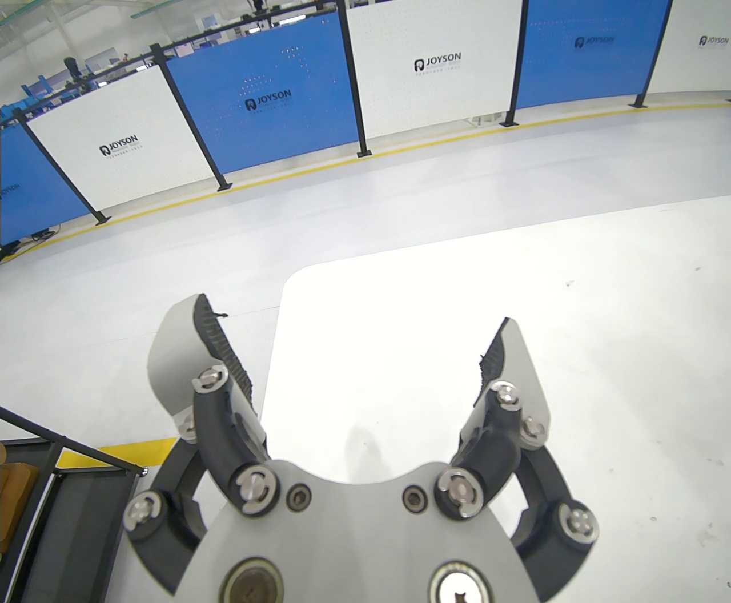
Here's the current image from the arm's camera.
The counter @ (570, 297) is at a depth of 0.32 metres.
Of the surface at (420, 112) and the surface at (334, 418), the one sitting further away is the surface at (420, 112).
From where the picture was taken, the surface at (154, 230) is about 2.43 metres away.
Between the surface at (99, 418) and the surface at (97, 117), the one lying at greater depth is the surface at (97, 117).
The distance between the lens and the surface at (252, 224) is 2.14 metres.
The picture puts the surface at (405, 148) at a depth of 2.50 metres.
